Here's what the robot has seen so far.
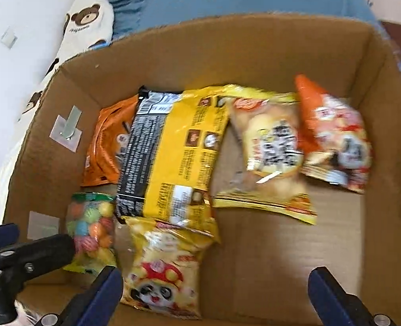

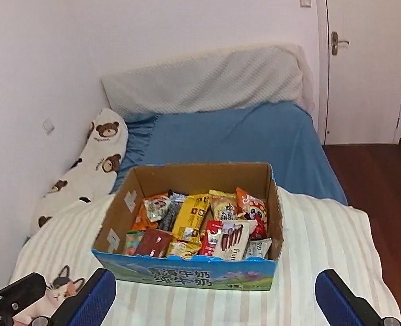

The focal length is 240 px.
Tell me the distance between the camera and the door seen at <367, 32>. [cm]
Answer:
Roughly 126.0 centimetres.
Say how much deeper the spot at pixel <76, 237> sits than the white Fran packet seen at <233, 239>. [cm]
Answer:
13.5 centimetres more distance.
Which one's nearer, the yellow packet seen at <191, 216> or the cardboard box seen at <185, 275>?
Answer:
The cardboard box is closest.
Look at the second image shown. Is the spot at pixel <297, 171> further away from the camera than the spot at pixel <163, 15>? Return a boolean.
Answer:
false
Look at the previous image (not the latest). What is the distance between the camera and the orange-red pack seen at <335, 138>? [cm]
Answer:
It's roughly 16.1 centimetres from the lens.
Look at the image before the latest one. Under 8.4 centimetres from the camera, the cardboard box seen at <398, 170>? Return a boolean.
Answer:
false
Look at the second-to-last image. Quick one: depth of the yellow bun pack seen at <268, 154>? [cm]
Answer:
Its depth is about 18.8 centimetres.
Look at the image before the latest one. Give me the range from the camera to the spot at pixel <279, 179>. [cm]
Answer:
18.6 centimetres.
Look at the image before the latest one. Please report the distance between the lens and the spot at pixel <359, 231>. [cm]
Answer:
I'd say 16.8 centimetres.
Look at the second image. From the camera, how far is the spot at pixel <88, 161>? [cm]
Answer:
About 138.4 centimetres from the camera.
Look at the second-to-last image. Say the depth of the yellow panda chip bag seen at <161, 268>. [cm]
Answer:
That's 18.8 centimetres.
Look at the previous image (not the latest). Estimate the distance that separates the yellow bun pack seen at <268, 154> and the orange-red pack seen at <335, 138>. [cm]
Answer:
~5.5 centimetres
